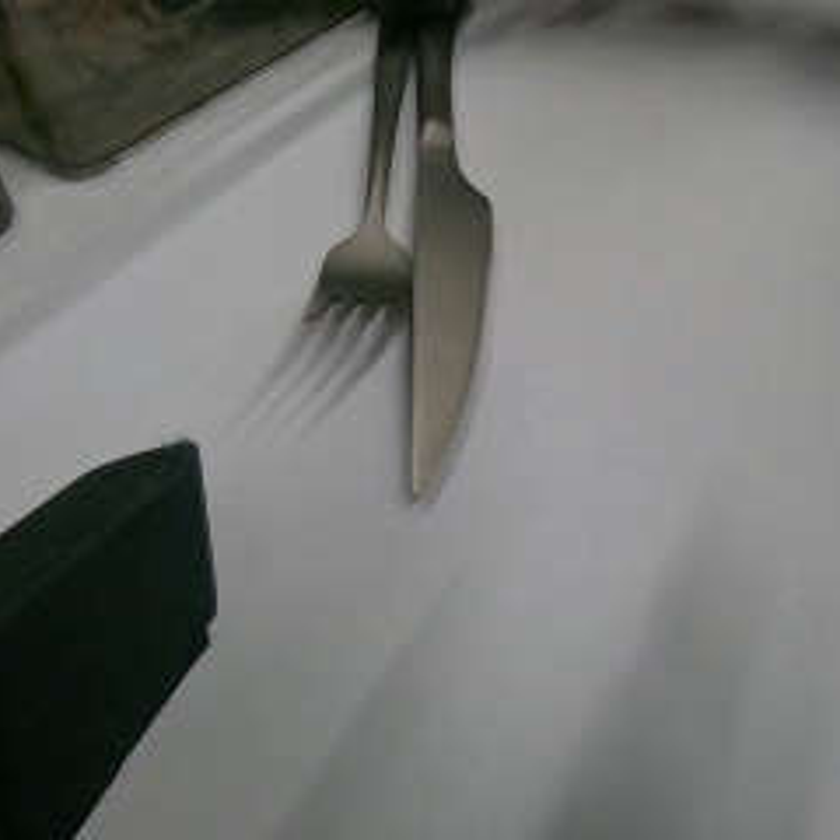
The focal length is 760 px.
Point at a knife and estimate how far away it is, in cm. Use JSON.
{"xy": [453, 211], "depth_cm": 20.8}
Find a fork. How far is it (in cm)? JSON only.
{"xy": [365, 281], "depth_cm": 18.8}
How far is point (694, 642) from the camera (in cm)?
14.3
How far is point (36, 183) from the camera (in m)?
0.20
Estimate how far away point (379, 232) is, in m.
0.20
